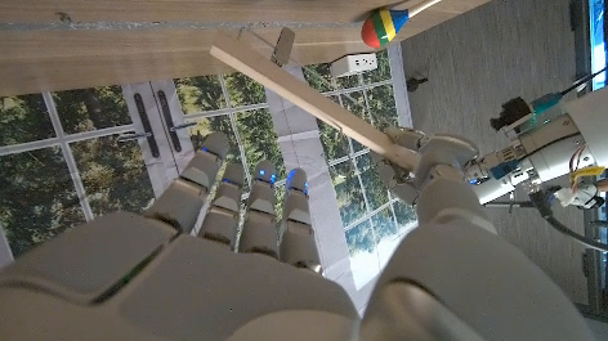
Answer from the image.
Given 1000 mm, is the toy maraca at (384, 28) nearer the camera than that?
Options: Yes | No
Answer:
Yes
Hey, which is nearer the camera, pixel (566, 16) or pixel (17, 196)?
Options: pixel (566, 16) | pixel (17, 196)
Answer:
pixel (17, 196)
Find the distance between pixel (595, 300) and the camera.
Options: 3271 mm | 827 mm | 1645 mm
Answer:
1645 mm
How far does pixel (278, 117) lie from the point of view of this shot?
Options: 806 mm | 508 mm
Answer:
806 mm
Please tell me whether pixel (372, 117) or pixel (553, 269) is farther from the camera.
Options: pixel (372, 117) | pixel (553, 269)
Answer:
pixel (553, 269)
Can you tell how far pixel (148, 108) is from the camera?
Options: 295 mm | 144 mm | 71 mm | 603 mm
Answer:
603 mm
